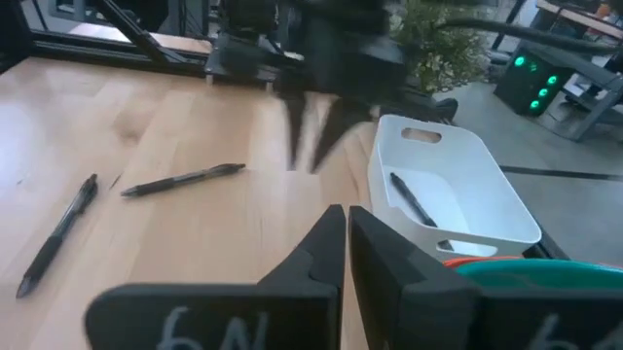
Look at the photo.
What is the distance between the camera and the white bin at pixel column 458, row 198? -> 0.425 meters
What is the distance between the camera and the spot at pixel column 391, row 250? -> 0.074 meters
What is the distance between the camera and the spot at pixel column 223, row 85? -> 0.559 meters
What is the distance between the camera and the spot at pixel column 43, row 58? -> 0.512 meters
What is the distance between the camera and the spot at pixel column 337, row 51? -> 0.223 meters
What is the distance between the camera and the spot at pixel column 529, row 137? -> 2.456 meters
